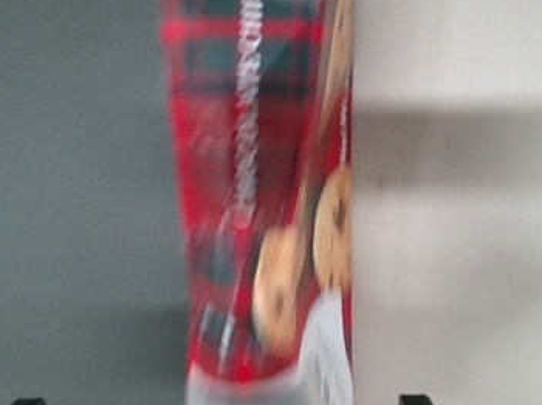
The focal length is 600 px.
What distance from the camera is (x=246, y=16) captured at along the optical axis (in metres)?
0.099

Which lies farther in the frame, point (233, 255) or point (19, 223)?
point (19, 223)

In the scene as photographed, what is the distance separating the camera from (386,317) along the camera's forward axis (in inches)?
8.73

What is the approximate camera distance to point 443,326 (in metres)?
0.220

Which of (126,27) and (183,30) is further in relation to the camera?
(126,27)

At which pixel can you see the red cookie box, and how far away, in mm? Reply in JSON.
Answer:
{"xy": [259, 138], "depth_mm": 103}

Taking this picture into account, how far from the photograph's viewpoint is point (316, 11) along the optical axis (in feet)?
0.325

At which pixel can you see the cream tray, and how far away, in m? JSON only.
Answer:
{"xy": [538, 217], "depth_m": 0.209}

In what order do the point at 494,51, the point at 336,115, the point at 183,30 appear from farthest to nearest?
the point at 494,51 > the point at 336,115 > the point at 183,30

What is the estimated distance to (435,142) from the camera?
0.207 m

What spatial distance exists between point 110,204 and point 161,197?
2.0 centimetres

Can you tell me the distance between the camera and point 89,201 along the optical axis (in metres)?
0.225

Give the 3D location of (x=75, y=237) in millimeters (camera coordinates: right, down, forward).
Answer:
(-75, 13, 228)

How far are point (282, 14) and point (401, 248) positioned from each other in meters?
0.134

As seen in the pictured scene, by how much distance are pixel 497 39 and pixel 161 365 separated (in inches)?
6.73

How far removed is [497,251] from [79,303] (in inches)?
6.21

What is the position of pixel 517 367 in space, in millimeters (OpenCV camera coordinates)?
(91, 61, 220)

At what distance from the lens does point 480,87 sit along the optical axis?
202 millimetres

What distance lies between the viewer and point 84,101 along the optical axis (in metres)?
0.217
